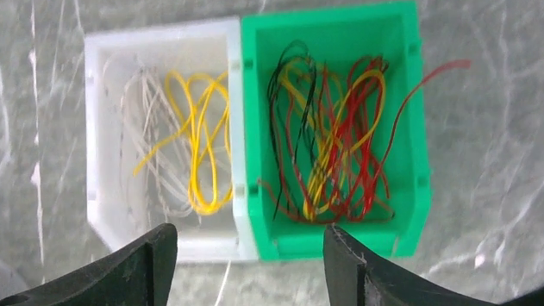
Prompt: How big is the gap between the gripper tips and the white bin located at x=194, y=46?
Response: About 195mm.

